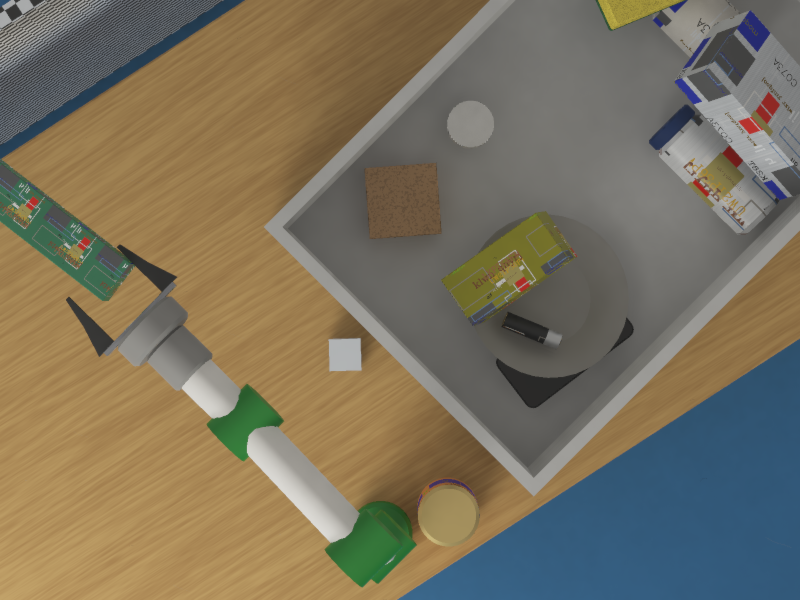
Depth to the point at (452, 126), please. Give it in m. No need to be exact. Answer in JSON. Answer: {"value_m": 3.6}
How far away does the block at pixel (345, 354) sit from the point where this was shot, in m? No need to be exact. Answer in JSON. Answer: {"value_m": 3.6}
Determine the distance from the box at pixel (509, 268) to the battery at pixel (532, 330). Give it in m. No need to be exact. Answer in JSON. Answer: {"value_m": 0.1}
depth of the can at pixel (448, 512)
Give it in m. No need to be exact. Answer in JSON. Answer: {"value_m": 3.5}
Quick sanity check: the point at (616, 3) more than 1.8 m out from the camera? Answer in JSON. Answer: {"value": true}
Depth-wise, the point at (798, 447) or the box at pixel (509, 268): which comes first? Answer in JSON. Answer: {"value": "box at pixel (509, 268)"}
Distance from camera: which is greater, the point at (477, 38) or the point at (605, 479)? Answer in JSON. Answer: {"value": "point at (605, 479)"}
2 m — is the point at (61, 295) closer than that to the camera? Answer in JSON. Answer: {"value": false}
